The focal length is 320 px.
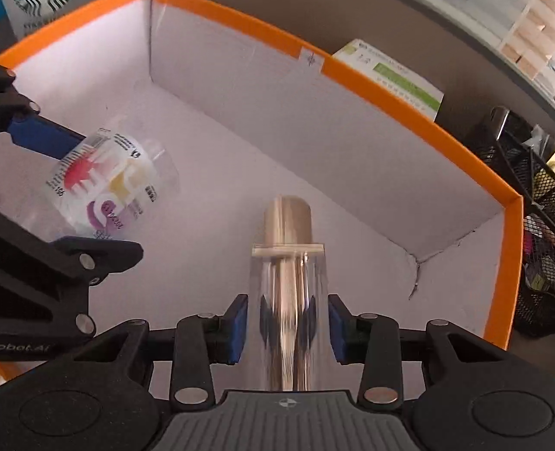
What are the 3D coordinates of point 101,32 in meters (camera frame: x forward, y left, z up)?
(0.169, 0.123, 0.134)

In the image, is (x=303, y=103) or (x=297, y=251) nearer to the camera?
(x=297, y=251)

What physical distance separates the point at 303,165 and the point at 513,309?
165mm

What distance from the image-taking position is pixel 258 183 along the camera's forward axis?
229 millimetres

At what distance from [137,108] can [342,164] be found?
174 mm

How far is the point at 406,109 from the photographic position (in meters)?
0.15

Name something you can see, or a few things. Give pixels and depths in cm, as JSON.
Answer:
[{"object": "colourful label", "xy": [111, 179], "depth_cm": 13.2}, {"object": "orange-rimmed white box", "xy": [261, 104], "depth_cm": 20.5}]

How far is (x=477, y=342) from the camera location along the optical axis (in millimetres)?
70

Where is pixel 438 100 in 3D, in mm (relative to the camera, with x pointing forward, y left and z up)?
(227, -132, 103)

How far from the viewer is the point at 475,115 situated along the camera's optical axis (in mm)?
229

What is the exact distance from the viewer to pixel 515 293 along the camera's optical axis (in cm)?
11.0

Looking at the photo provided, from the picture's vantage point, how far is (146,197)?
0.15 meters

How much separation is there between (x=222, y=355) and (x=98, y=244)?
7.1 cm

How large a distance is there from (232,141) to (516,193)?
7.84 inches

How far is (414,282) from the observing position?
218 mm

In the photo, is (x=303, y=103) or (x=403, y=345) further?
(x=303, y=103)

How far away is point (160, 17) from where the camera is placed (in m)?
0.19

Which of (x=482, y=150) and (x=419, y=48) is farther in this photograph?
(x=419, y=48)
